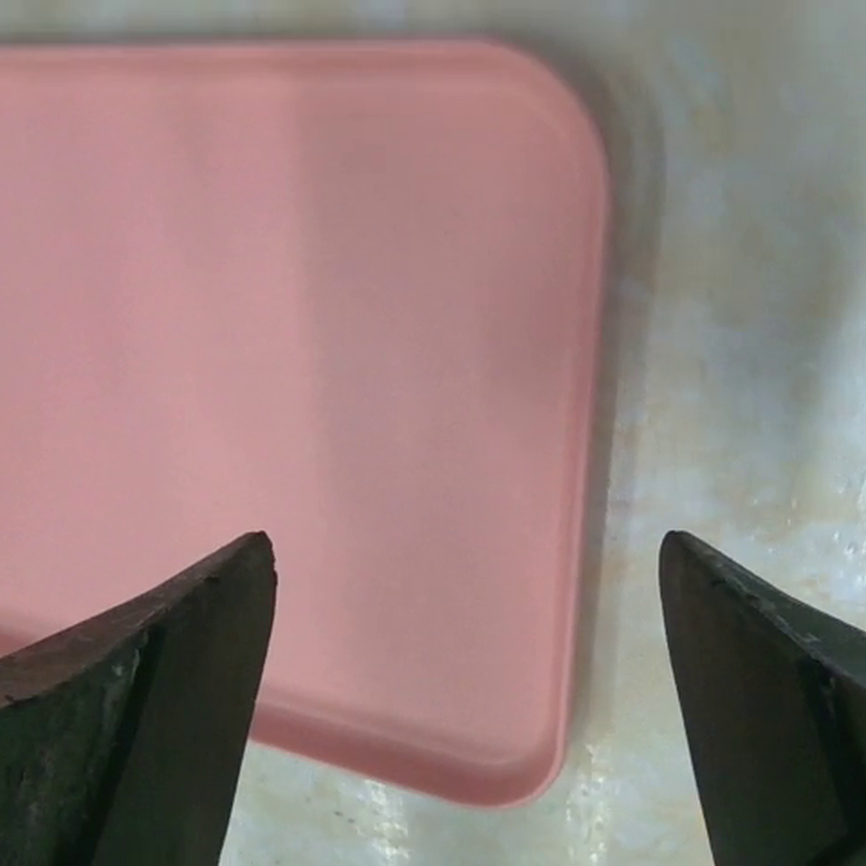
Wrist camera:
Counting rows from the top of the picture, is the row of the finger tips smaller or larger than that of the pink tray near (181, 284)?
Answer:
The row number is larger for the finger tips.
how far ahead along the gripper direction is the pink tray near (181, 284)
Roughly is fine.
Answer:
Something like 11 cm.
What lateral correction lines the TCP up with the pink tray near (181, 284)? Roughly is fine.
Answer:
It's 9 cm left.
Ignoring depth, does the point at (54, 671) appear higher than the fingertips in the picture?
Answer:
No.
